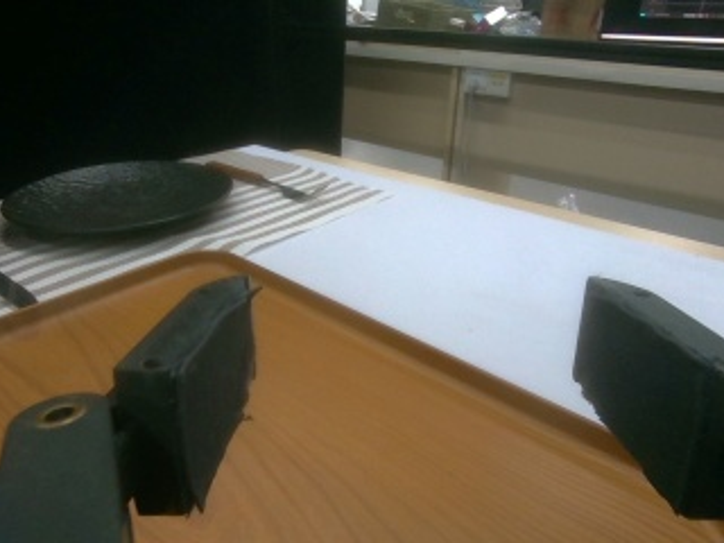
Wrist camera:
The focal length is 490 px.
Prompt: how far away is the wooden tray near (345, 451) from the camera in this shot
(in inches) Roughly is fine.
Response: 9

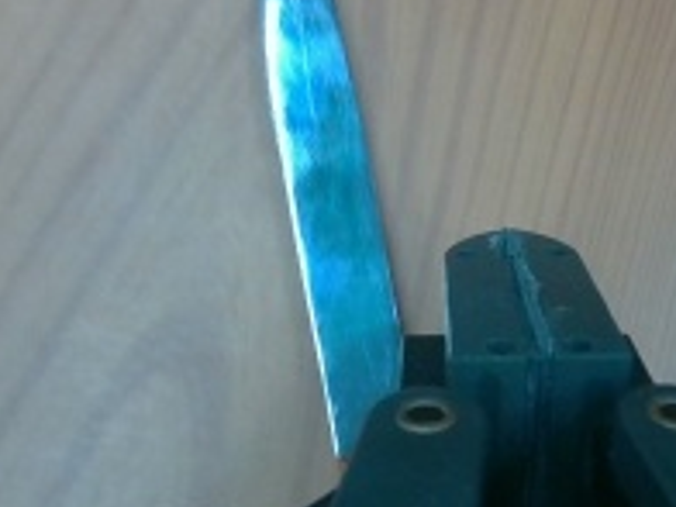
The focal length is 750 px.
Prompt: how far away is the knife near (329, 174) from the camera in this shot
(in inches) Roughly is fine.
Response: 5

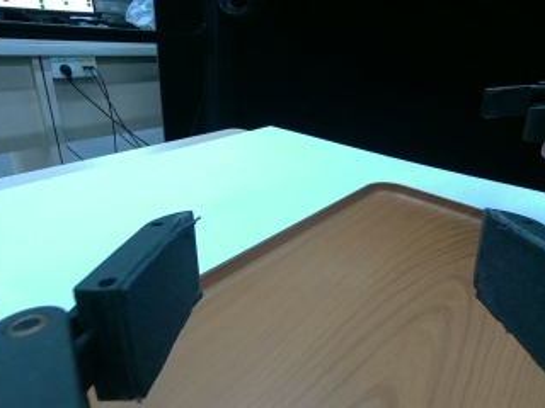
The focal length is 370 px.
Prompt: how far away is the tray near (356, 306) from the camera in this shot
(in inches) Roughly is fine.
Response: 10

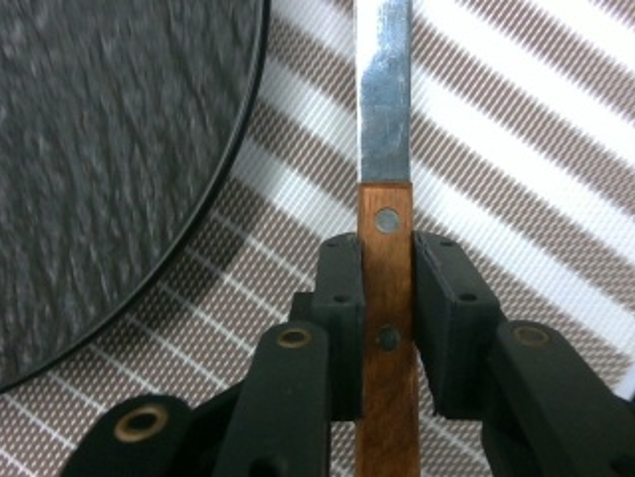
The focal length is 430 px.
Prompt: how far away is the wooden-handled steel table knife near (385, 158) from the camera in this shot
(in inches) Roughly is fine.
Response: 4

